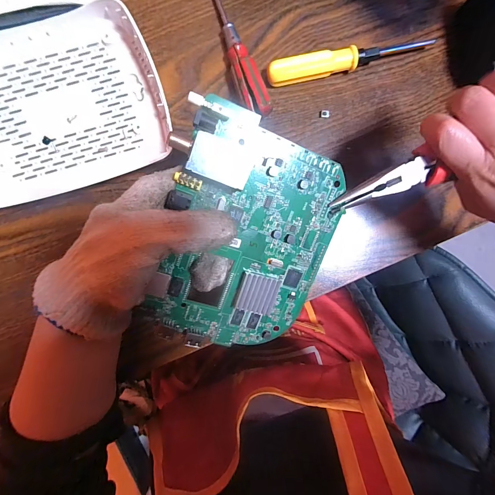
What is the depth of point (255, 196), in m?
0.192
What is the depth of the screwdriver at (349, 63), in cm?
26.3
